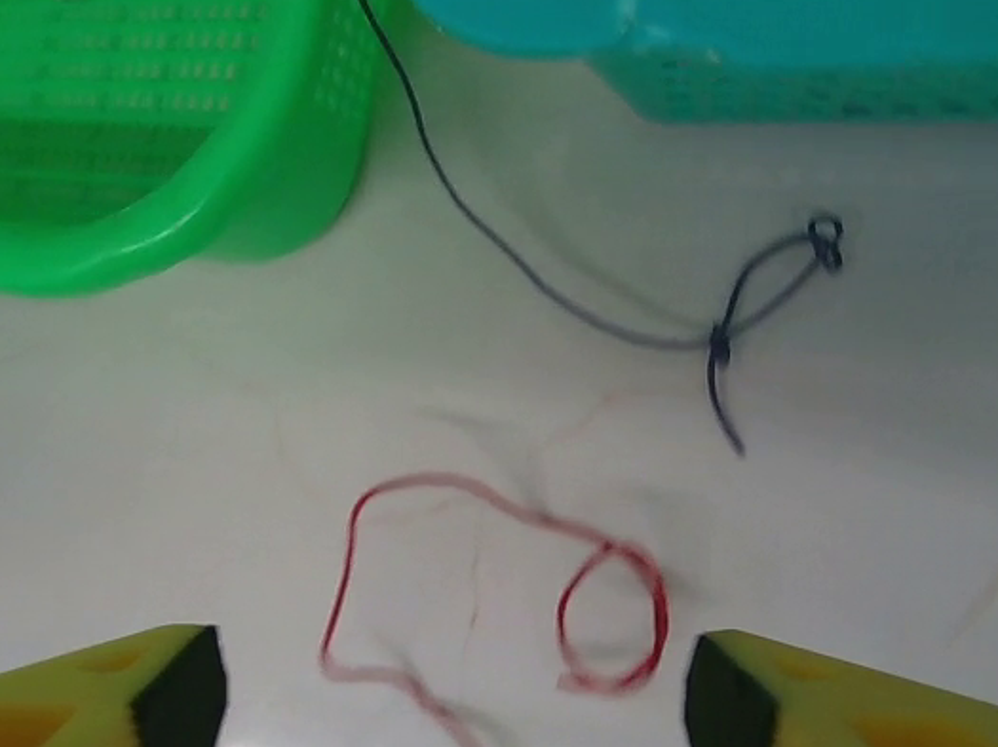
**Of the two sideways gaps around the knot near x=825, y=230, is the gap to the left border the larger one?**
Yes.

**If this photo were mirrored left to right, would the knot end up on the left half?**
Yes.

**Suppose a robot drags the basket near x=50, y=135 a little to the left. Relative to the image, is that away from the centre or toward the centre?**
Away from the centre.

